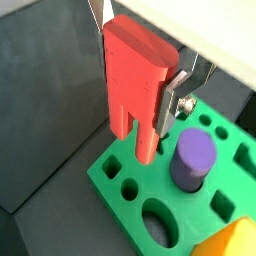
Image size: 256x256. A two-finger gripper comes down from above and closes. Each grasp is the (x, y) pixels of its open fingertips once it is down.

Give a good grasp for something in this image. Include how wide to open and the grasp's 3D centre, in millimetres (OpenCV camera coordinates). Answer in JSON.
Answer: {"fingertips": [[167, 145], [214, 182]], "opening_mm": 72, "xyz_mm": [93, 37, 225]}

